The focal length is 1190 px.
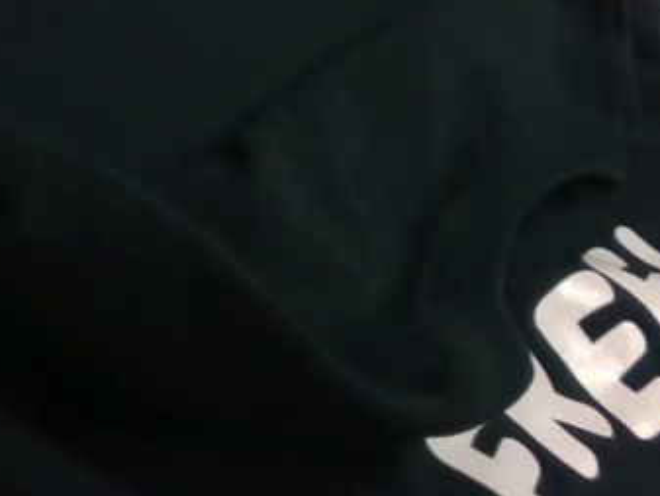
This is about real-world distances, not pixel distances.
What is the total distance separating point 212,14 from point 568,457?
18.1cm

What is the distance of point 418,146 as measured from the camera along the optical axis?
16.47 inches

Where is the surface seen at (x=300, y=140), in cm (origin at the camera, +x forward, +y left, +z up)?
(38.3, 0.9, 3.5)

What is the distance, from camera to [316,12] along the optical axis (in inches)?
17.04

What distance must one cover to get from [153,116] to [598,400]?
0.546 ft

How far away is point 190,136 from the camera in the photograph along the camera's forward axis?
1.173ft

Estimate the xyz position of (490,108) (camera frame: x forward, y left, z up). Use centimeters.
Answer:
(45.6, -6.0, 5.2)

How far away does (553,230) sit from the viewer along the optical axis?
1.439 ft

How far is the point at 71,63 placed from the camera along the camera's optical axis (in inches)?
13.63

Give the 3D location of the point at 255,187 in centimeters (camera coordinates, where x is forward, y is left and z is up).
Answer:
(35.4, 2.2, 1.8)

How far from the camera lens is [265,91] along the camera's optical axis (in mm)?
390

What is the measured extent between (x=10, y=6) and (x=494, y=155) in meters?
0.182

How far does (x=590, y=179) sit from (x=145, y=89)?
19.0 cm

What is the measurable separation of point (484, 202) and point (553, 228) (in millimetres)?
35

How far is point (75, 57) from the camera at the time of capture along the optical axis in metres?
0.349

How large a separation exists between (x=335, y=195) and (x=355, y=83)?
5.9 cm

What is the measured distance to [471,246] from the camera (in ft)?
1.311

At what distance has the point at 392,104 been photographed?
0.424 m
